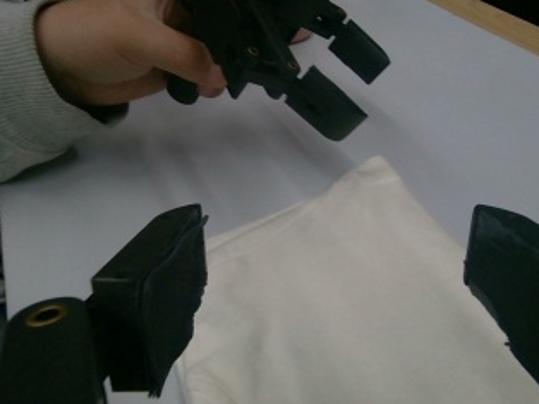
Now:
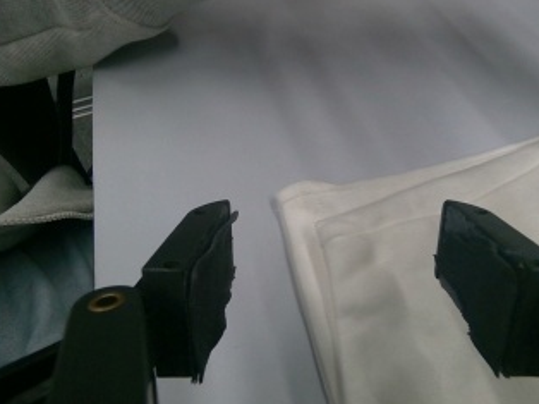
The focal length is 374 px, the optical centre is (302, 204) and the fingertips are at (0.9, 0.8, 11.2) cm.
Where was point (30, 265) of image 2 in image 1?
out of view
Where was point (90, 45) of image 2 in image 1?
[4, 171]
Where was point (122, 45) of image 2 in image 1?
[28, 167]
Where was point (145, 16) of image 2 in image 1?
[48, 147]
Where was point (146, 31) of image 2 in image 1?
[49, 156]
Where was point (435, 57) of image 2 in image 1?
[268, 147]
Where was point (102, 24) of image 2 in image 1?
[15, 158]
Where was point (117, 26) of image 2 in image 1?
[27, 157]
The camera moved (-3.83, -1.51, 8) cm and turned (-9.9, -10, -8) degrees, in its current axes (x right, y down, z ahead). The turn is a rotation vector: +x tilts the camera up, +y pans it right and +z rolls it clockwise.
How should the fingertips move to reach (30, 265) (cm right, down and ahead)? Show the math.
In image 1: out of view, so can't triangulate
Depth ≈ 20.6 cm
Right of the camera ≈ -15.2 cm
Down from the camera ≈ 3.4 cm
From the fingertips = (right, down, depth) − fingertips = (-15.2, 3.4, 20.6) − (0.9, 0.8, 11.2) = (-16.1, 2.6, 9.4) cm
Between the fingers? no
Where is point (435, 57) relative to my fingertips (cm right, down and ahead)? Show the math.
In image 1: (268, 147)
Lens distortion: small
Without the rotation = (268, 147) rotated by (9.9, 10, 8) degrees = (347, 79)
Parallax in x = 347 − 435 = -88 px
Pixels from centre = 347 − 302 = 45 px
Depth = (focal length × move right − pixels from centre × move ahead) ÷ parallax = (374 × (-3.83) − 45 × 8) ÷ (-88) = (-1432.42 − 360) ÷ (-88) = -1792.42 ÷ (-88) = 20.4 cm
Right of the camera = (x − centre x) × depth ÷ focal length = (435 − 302) × 20.4 ÷ 374 = 7.3 cm
Down from the camera = (y − centre y) × depth ÷ focal length = (57 − 204) × 20.4 ÷ 374 = -8.0 cm
From the fingertips = (right, down, depth) − fingertips = (7.3, -8.0, 20.4) − (0.9, 0.8, 11.2) = (6.4, -8.8, 9.2) cm
Between the fingers? no
